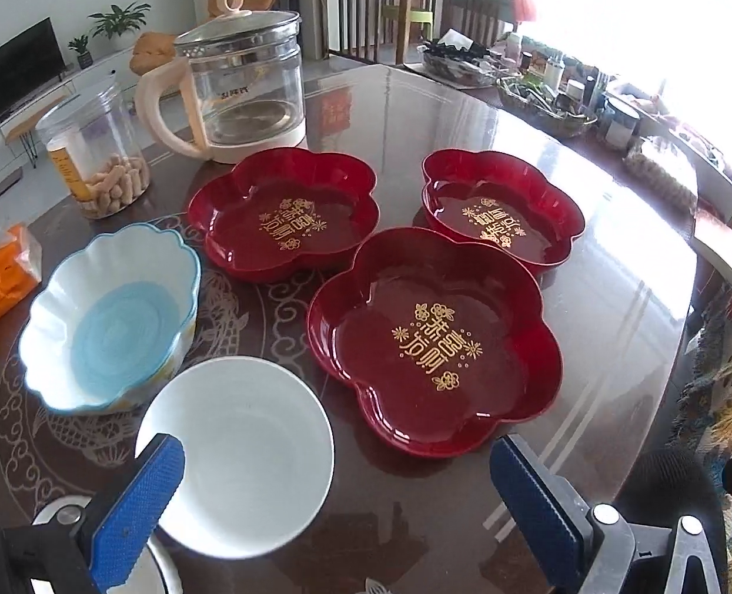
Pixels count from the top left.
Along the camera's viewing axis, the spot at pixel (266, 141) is 15.8 inches out.
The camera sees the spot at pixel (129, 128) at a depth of 12.8 inches.
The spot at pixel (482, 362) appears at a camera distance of 10.2 inches.
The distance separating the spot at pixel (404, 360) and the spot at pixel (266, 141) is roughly 12.3 inches.
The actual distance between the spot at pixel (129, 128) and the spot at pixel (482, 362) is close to 17.5 inches.
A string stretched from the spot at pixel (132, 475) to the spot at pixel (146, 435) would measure 4.5 inches.
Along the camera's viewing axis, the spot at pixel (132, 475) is 2.8 inches out.
